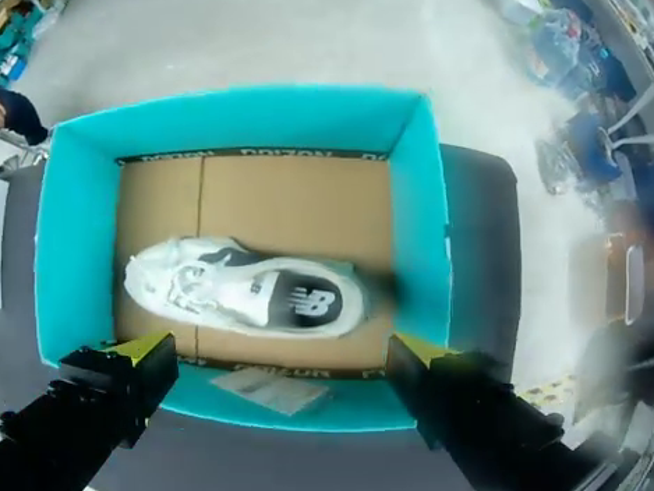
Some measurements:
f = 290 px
I want to know how far the surface at [209, 11] is from the surface at [137, 89]. [cm]
=> Just about 64.6 cm.
How far away does the pale grey-white sneaker seen at [247, 290] sit from the point where this was shot, in cm?
=> I'd say 26.1 cm.
Give me the depth of the surface at [137, 89]. [cm]
=> Its depth is about 116.4 cm.
the depth at the surface at [395, 242], in cm?
=> Roughly 35.7 cm from the viewpoint.
The pale grey-white sneaker seen at [247, 290] from the surface at [395, 242], distance, in cm?
=> Approximately 18.9 cm.
Which sits closer to the camera, the surface at [209, 11] or the surface at [349, 470], in this frame?
=> I'd say the surface at [349, 470].
